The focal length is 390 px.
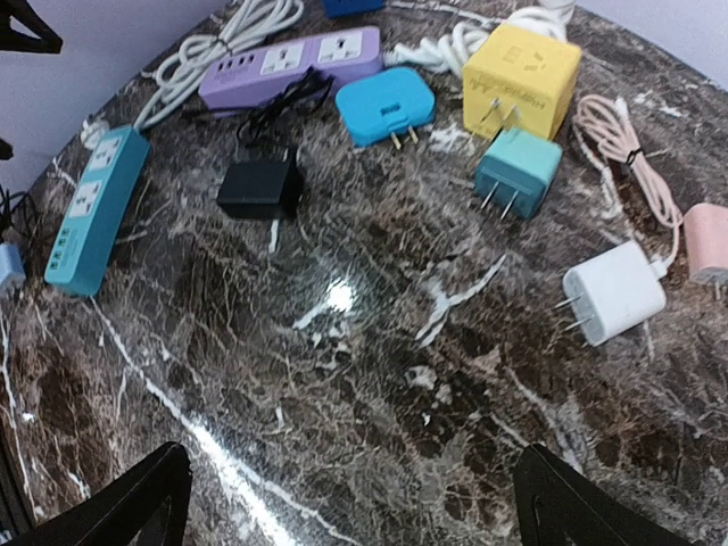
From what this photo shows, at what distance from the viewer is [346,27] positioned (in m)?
0.330

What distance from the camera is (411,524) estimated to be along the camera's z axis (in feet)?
0.560

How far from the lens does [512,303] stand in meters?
0.202

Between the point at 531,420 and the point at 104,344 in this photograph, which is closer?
the point at 531,420

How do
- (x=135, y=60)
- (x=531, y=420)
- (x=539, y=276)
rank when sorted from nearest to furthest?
(x=531, y=420) → (x=539, y=276) → (x=135, y=60)

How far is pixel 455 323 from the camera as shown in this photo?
0.206 meters

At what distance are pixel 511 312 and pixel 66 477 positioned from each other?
1.123 feet

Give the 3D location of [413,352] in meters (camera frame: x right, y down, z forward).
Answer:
(0.032, 0.042, 0.206)

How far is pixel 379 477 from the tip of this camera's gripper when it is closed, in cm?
10.6

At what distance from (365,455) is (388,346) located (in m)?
0.061

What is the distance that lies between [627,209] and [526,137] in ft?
0.268

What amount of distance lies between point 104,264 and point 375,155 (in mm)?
237

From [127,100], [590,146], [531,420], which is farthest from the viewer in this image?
[127,100]

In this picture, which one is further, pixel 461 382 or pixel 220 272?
pixel 220 272

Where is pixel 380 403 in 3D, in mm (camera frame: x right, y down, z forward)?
(14, 68, 199)

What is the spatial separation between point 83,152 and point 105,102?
9.5 cm

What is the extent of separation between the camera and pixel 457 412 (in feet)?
0.617

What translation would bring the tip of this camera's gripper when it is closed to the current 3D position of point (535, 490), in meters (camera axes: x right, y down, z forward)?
(0.046, 0.003, -0.012)

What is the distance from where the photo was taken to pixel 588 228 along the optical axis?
0.676ft

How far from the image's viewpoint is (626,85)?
23.7 centimetres

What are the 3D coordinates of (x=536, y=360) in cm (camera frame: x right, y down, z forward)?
(9.7, 4.5, 18.8)

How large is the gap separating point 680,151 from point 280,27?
1.241ft

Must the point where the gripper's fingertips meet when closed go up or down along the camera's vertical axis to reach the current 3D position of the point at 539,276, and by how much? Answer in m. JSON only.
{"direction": "up", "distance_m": 0.050}

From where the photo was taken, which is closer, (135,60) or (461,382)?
(461,382)

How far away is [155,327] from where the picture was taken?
25.0 cm

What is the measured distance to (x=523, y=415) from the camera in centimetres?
17.9

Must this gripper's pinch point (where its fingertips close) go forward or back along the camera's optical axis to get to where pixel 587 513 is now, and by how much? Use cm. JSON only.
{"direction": "back", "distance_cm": 3.5}
